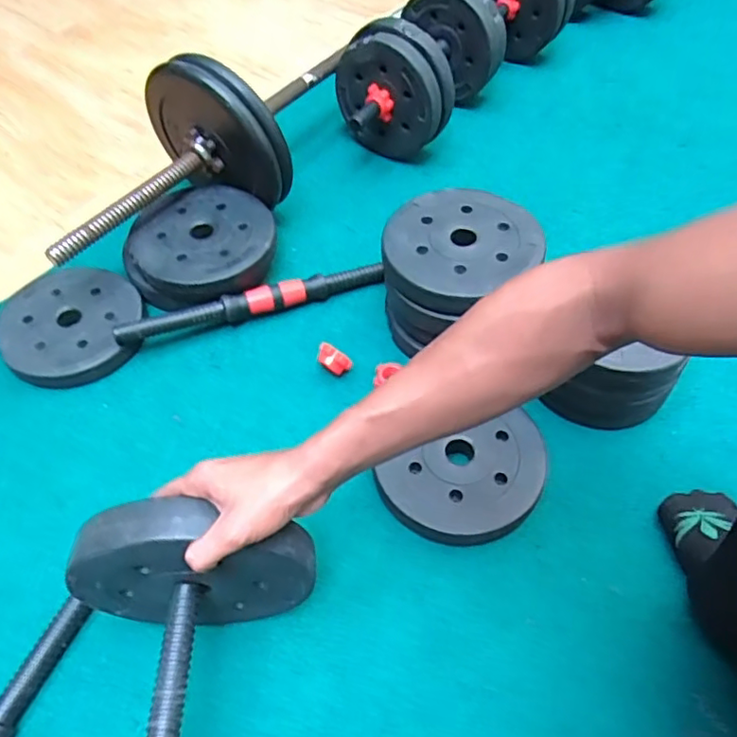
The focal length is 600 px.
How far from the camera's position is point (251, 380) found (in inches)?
29.10

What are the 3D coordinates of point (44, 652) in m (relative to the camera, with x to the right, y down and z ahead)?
(-0.287, 0.253, 0.538)

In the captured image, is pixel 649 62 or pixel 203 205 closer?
pixel 203 205

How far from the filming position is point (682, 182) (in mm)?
981

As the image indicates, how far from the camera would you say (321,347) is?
2.356 feet

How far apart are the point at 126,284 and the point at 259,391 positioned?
0.753 feet

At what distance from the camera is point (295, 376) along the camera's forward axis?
74.5 centimetres

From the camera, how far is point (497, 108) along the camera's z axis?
1.046m

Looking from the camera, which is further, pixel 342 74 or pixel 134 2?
pixel 134 2

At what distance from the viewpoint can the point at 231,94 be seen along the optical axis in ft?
2.396

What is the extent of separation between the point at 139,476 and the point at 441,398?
0.405 metres

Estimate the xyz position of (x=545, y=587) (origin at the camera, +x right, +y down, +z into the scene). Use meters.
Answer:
(0.174, 0.215, 0.582)

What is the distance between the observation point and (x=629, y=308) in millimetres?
336

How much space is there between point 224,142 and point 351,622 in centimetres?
59.3

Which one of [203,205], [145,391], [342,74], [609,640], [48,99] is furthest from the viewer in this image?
[48,99]

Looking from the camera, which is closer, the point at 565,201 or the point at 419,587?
the point at 419,587

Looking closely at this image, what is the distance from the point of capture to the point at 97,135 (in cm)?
103.4

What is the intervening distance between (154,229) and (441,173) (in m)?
0.441

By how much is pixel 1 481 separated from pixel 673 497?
0.723 m

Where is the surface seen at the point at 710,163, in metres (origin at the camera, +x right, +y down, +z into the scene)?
(0.580, -0.346, 1.015)

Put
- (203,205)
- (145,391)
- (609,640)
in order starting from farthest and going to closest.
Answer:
1. (203,205)
2. (145,391)
3. (609,640)

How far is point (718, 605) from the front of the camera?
50.6 centimetres

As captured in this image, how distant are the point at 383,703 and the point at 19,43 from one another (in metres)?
1.363
